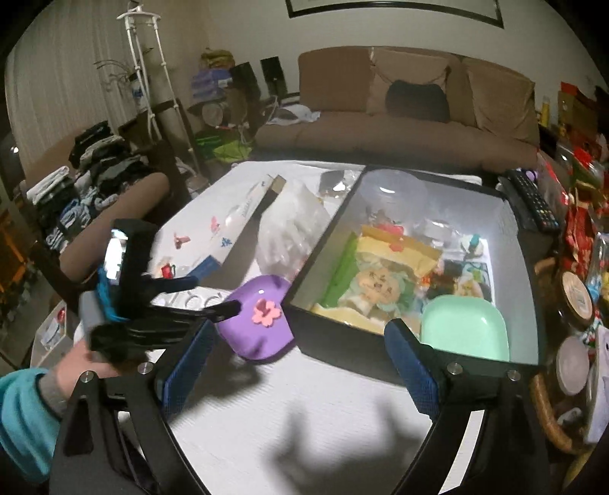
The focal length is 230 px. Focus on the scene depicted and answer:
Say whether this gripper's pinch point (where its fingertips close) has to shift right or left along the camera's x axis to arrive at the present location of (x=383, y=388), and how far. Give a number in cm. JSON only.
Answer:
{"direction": "right", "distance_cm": 10.1}

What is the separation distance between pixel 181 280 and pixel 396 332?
0.271m

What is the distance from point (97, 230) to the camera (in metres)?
0.732

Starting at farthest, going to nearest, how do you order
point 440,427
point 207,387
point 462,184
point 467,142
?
point 467,142, point 462,184, point 207,387, point 440,427

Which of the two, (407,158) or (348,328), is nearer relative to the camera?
(348,328)

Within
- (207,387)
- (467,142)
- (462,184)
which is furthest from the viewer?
(467,142)

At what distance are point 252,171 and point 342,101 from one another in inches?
42.00

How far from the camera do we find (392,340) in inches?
3.90

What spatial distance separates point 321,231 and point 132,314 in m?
0.283

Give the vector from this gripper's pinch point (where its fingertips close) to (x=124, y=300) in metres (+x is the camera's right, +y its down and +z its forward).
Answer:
(-0.140, 0.002, 0.018)

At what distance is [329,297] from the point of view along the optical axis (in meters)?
0.310

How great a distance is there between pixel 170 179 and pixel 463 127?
166.1 cm

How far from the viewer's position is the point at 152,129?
105.4cm

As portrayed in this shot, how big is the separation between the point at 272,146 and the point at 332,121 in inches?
14.61

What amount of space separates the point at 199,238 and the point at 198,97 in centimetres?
181.5

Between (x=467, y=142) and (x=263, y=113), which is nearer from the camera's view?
(x=467, y=142)

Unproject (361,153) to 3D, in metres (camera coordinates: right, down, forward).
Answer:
(0.305, -0.481, 1.041)

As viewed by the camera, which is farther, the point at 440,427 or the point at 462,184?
the point at 462,184

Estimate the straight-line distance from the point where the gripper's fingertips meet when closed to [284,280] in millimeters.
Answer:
239

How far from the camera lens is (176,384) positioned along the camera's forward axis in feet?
0.221

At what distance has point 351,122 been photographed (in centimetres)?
113.5

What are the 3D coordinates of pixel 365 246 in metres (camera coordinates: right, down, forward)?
(0.109, -0.010, 0.375)

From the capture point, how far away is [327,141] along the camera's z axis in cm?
108.1

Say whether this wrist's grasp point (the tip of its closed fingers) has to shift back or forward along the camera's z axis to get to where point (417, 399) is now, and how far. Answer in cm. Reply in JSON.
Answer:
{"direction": "back", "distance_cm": 6.0}

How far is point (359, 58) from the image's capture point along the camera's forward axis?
112.8 centimetres

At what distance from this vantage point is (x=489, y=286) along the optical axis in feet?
0.961

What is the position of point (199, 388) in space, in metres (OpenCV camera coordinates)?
(-0.139, 0.192, 0.269)
